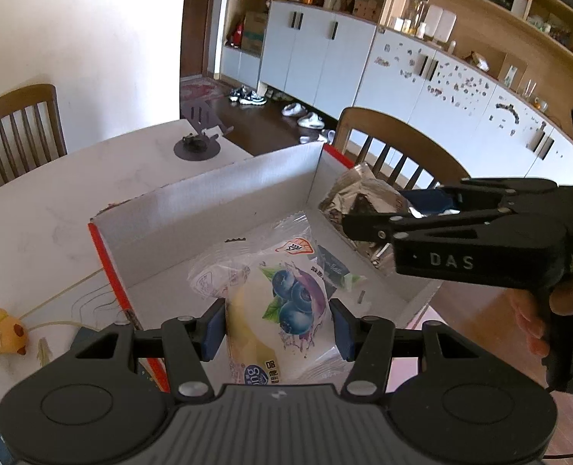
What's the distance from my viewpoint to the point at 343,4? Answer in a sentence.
The estimated depth of the point at 343,4 from the camera is 1.71 m.
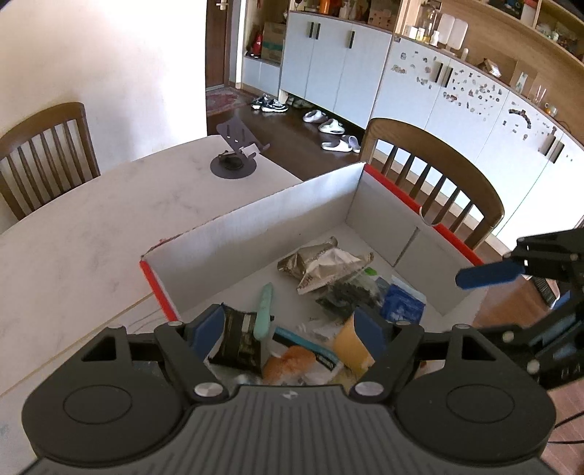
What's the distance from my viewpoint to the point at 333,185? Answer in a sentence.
The estimated depth of the point at 333,185 from the camera is 0.31 m.
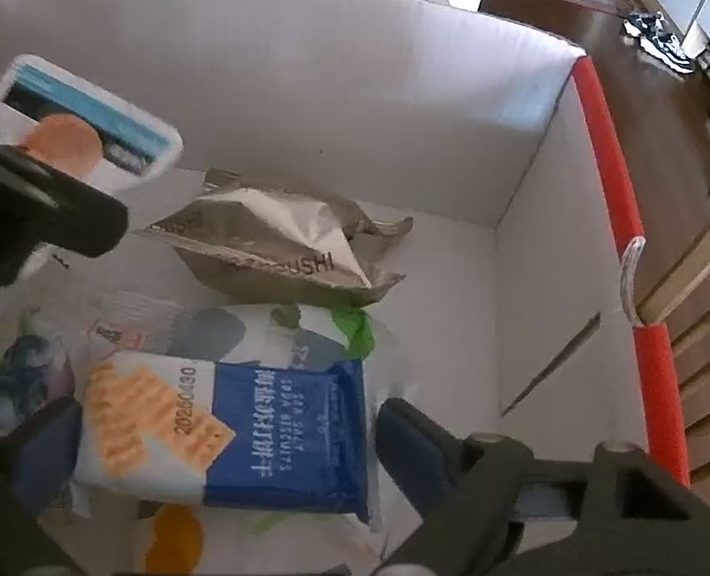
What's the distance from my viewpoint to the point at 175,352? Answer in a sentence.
The estimated depth of the point at 175,352 from the camera is 0.18 m.
